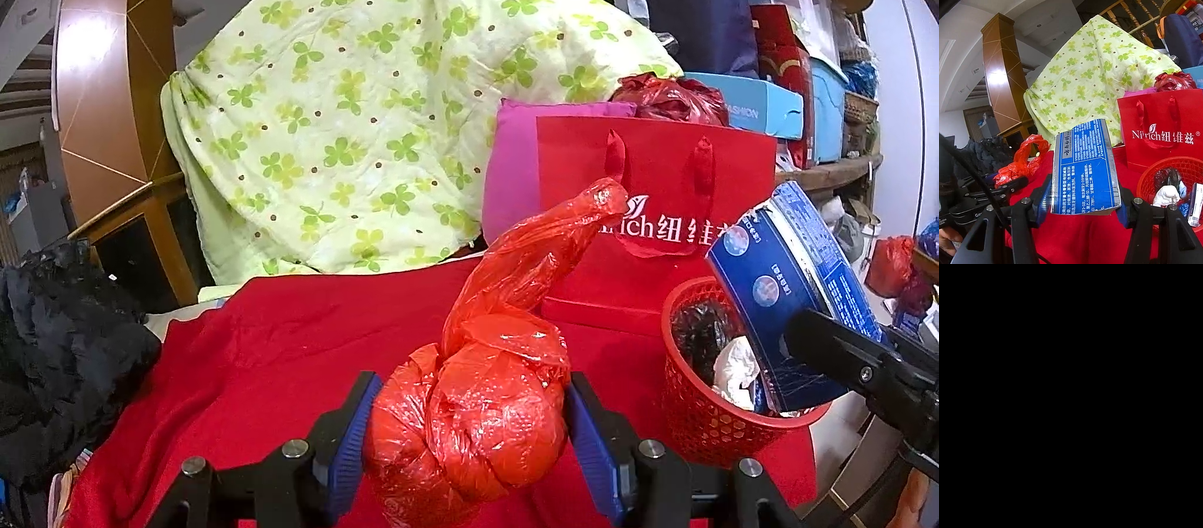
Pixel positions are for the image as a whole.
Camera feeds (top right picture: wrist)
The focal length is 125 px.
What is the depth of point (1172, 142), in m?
0.345
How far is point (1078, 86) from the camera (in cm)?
114.4
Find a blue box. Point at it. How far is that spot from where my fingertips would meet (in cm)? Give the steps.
Where the fingertips would meet: pixel (1080, 177), depth: about 12.9 cm
Blue box: pixel (1086, 172), depth: about 9.7 cm
Forward = object depth - fingertip depth = 9.7 - 12.9 = -3.2 cm
Right of the fingertips: about 0.4 cm
Down from the fingertips: about -1.3 cm
Distance = sqrt(forward^2 + right^2 + down^2) = sqrt((-3.2)^2 + 0.4^2 + (-1.3)^2) = 3.5 cm
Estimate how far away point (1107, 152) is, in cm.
10.3
